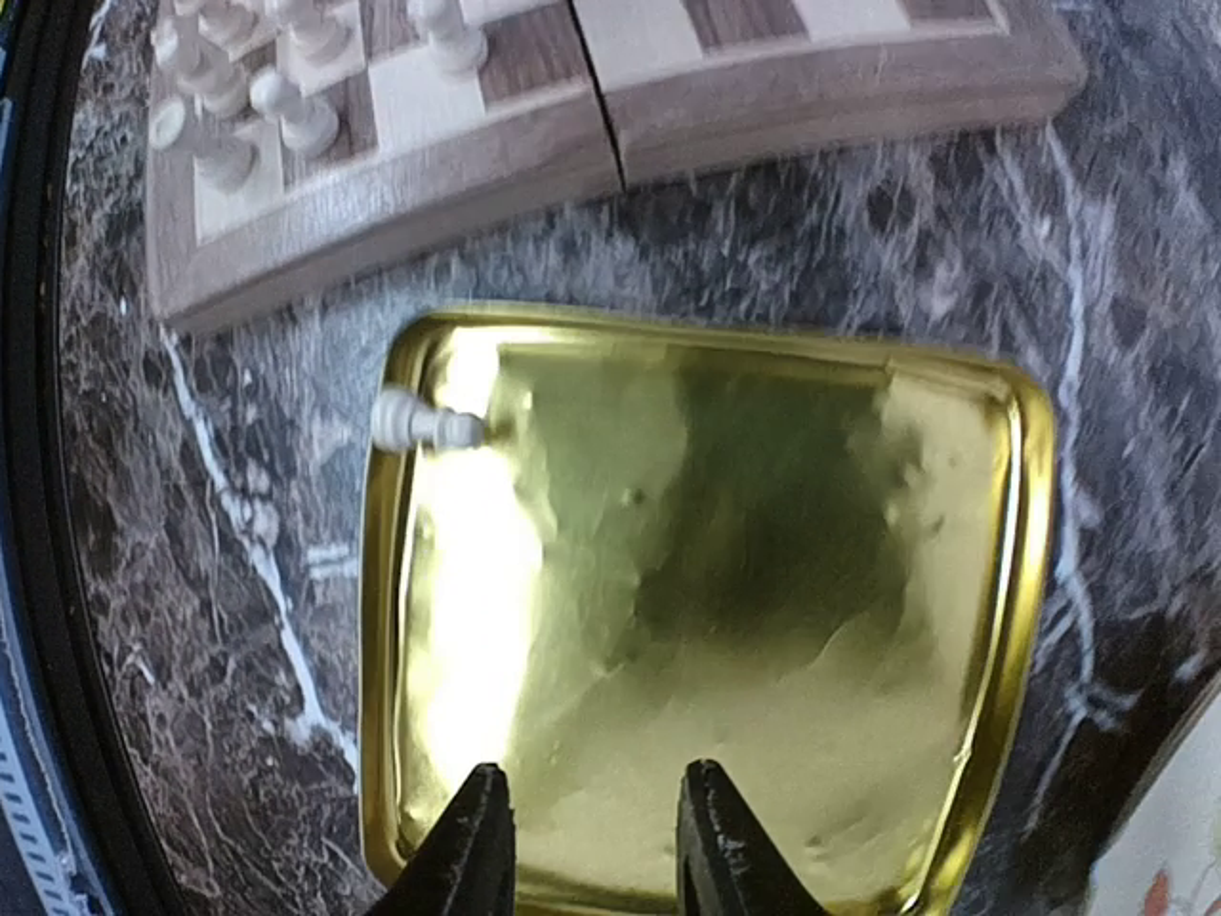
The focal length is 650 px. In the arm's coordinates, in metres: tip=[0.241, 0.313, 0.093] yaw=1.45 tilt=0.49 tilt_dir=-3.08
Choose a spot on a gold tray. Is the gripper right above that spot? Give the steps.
Gold tray: pixel (756, 552)
Where the gripper would land: (623, 669)
Error right in the picture ~ 0.033 m
Error up in the picture ~ 0.031 m
Picture right, in the arm's axes = (cos(yaw), sin(yaw)) = (cos(1.45), sin(1.45)) = (0.121, 0.993)
Picture up, in the arm's axes = (-sin(yaw), cos(yaw)) = (-0.993, 0.121)
Move = error right * picture right + error up * picture up = 0.033 * (0.121, 0.993) + 0.031 * (-0.993, 0.121) = (-0.027, 0.037) m
Target = tip + move = (0.241, 0.313) + (-0.027, 0.037) = (0.214, 0.350) m
Length of the move = sqrt((-0.027)**2 + 0.037**2) = 0.046 m
Lined up (within 0.02 m)? 0.046 >= 0.02, so no
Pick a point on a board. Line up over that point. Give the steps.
Board: pixel (697, 84)
Where the gripper would land: (623, 669)
Error right in the picture ~ 0.022 m
Error up in the picture ~ 0.146 m
Picture right, in the arm's axes = (cos(yaw), sin(yaw)) = (cos(1.45), sin(1.45)) = (0.121, 0.993)
Picture up, in the arm's axes = (-sin(yaw), cos(yaw)) = (-0.993, 0.121)
Move = error right * picture right + error up * picture up = 0.022 * (0.121, 0.993) + 0.146 * (-0.993, 0.121) = (-0.142, 0.040) m
Target = tip + move = (0.241, 0.313) + (-0.142, 0.040) = (0.099, 0.353) m
Length of the move = sqrt((-0.142)**2 + 0.040**2) = 0.148 m
Lined up to begin with (within 0.02 m)? 0.148 >= 0.02, so no
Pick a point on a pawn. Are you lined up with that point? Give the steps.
Pawn: pixel (308, 119)
Where the gripper would land: (623, 669)
Error right in the picture ~ -0.078 m
Error up in the picture ~ 0.144 m
Picture right, in the arm's axes = (cos(yaw), sin(yaw)) = (cos(1.45), sin(1.45)) = (0.121, 0.993)
Picture up, in the arm's axes = (-sin(yaw), cos(yaw)) = (-0.993, 0.121)
Move = error right * picture right + error up * picture up = -0.078 * (0.121, 0.993) + 0.144 * (-0.993, 0.121) = (-0.152, -0.060) m
Target = tip + move = (0.241, 0.313) + (-0.152, -0.060) = (0.089, 0.253) m
Length of the move = sqrt((-0.152)**2 + (-0.060)**2) = 0.163 m
Lined up (within 0.02 m)? 0.163 >= 0.02, so no
